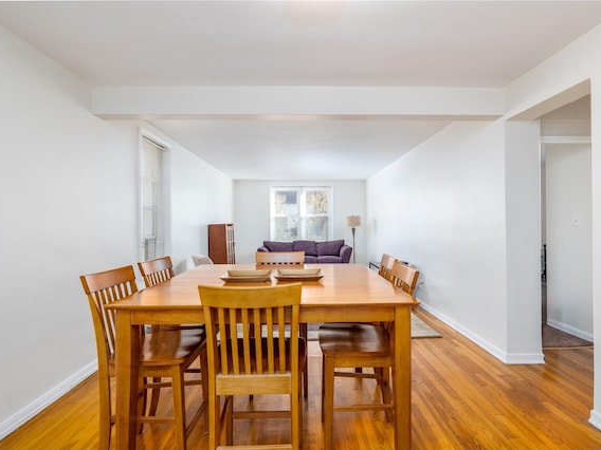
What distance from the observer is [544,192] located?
3885 mm

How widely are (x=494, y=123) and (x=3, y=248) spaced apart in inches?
147

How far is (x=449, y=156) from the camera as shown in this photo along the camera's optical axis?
3.85 metres

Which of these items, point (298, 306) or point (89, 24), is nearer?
point (298, 306)

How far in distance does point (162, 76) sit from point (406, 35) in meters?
1.82

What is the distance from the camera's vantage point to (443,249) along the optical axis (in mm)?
3996

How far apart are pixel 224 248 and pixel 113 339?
407 centimetres

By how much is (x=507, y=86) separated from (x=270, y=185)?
6001 millimetres

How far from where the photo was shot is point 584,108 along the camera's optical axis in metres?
2.91

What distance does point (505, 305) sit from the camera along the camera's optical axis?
2.82 meters

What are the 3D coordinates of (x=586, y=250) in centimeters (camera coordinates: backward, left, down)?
(-331, -292, 26)

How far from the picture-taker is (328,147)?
4.79 meters

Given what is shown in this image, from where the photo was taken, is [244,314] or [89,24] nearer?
[244,314]

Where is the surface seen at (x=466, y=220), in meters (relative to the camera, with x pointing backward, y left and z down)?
(-3.47, -1.75, -0.05)

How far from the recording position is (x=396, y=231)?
5.89 metres

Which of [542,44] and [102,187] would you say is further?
[102,187]

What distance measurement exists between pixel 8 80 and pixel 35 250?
103 cm

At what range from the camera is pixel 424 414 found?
2.04m

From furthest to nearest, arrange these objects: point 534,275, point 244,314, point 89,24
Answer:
point 534,275 → point 89,24 → point 244,314

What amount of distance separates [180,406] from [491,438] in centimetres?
166

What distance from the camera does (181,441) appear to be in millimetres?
1564

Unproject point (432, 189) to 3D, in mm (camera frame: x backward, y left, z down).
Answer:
(-4324, -1737, -466)

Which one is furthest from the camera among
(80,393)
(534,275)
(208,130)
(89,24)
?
(208,130)
